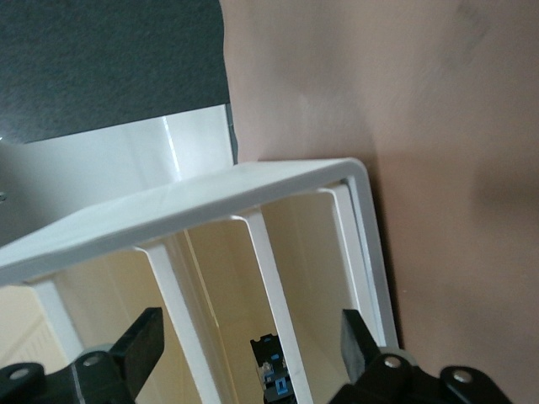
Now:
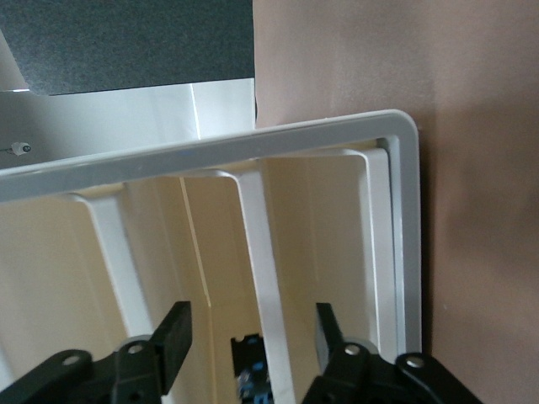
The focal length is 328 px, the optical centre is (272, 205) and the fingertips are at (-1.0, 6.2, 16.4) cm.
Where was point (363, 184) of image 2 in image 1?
[334, 211]
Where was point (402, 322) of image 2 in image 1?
[377, 307]
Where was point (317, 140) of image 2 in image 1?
[298, 186]
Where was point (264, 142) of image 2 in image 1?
[263, 192]
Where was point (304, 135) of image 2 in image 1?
[290, 184]
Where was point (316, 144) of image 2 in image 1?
[298, 189]
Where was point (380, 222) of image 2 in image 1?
[350, 237]
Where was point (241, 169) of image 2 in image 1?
[247, 212]
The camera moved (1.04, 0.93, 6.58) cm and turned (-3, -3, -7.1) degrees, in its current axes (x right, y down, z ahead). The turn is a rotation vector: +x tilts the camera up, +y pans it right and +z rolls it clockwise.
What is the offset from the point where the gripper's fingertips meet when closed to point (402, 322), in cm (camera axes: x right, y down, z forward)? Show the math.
Same point in image 1: (377, 307)
Lens distortion: small
With the camera's turn undone = (377, 307) rotated by (3, 3, 7.1) degrees = (382, 303)
Disparity in x = 382 - 402 = -20 px
Pixels from centre = 382 - 272 = 110 px
Depth = (focal length * move right - pixels from centre * move ahead) / disparity = (328 * 1.04 - 110 * 6.58) / (-20) = (341.12 - 723.8) / (-20) = -382.68 / (-20) = 19.1 cm
Right of the camera ≈ 7.7 cm
Down from the camera ≈ 6.9 cm
From the fingertips = (right, down, depth) - fingertips = (7.7, 6.9, 19.1) - (-1.0, 6.2, 16.4) = (8.7, 0.7, 2.7) cm
Is that point where the fingertips would close? no
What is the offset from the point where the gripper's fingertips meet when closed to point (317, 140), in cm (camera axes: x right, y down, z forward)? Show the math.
Same point in image 1: (298, 186)
Lens distortion: small
With the camera's turn undone = (298, 186) rotated by (3, 3, 7.1) degrees = (319, 173)
Disparity in y = 173 - 140 = 33 px
Pixels from centre = 173 - 205 = -32 px
Depth = (focal length * move down - pixels from centre * move ahead) / disparity = (328 * 0.93 - (-32) * 6.58) / 33 = (305.04 - (-210.56)) / 33 = 515.6 / 33 = 15.6 cm
Right of the camera = (x - centre x) * depth / focal length = (317 - 272) * 15.6 / 328 = 2.1 cm
Down from the camera = (y - centre y) * depth / focal length = (140 - 205) * 15.6 / 328 = -3.1 cm
From the fingertips = (right, down, depth) - fingertips = (2.1, -3.1, 15.6) - (-1.0, 6.2, 16.4) = (3.1, -9.3, -0.8) cm
Is that point where the fingertips would close? no
